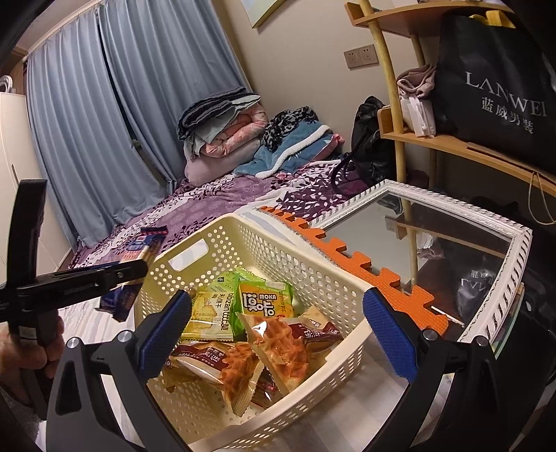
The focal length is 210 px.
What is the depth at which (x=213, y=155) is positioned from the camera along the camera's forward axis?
1210mm

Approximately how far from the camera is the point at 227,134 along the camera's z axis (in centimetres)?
119.7

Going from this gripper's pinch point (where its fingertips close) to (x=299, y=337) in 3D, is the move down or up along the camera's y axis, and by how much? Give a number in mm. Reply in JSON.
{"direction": "down", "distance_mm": 46}

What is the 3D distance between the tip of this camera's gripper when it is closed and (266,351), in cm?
5.8

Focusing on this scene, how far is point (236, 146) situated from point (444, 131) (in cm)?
112.3

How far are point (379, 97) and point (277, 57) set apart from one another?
77.4 cm

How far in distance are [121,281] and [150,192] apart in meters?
1.464

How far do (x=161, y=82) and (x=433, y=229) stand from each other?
183.7 cm

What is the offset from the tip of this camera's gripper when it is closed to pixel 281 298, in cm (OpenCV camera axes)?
(0.3, 4.1, 10.1)

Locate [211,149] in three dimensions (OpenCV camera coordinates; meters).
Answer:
(-0.396, -0.479, 1.180)

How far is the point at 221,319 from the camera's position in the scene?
19.8cm

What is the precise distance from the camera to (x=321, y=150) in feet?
3.340

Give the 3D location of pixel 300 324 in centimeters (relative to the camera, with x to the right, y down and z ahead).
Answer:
(1.8, 7.7, 16.0)

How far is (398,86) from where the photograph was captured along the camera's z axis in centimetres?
35.4

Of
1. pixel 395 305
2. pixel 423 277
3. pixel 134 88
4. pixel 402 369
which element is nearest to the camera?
pixel 402 369

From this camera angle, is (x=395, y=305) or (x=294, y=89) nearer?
(x=395, y=305)

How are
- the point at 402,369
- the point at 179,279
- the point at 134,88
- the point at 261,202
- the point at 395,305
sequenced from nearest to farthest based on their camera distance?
the point at 402,369 < the point at 395,305 < the point at 179,279 < the point at 261,202 < the point at 134,88

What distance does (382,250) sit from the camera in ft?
1.059

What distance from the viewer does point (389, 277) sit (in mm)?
256

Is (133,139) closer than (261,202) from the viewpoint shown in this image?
No

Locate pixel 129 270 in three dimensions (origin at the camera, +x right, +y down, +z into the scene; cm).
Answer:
(-13.9, 3.9, 16.4)

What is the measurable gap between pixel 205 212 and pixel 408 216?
2.707ft

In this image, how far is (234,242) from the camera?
352mm

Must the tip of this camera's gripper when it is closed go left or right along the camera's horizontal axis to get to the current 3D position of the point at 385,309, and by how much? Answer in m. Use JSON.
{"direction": "right", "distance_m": 0.049}

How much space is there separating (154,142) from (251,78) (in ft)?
3.041

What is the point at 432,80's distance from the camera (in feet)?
0.968
